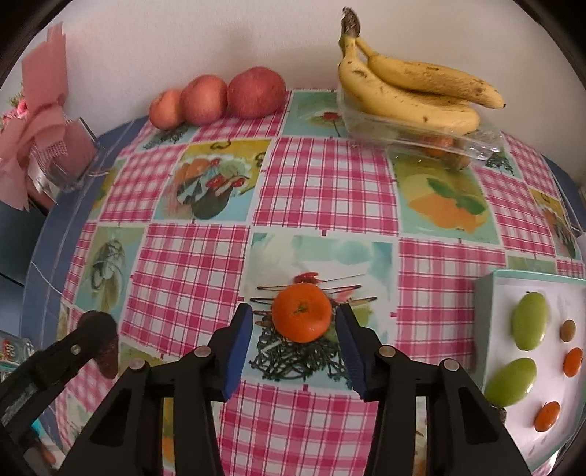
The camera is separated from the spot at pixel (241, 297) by 17.0 cm.
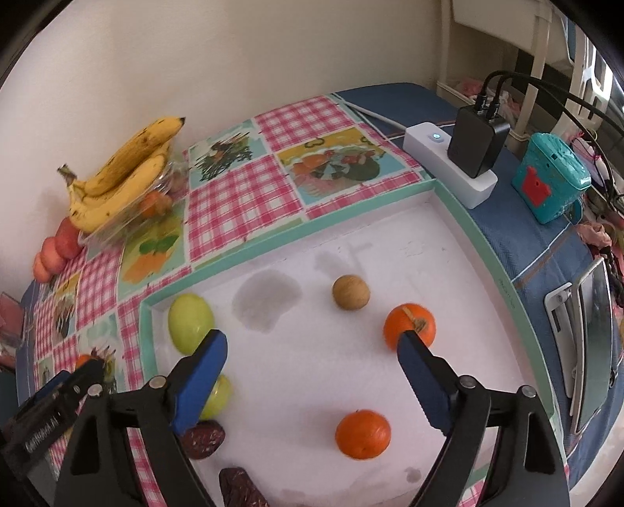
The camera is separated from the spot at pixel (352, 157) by 25.4 cm.
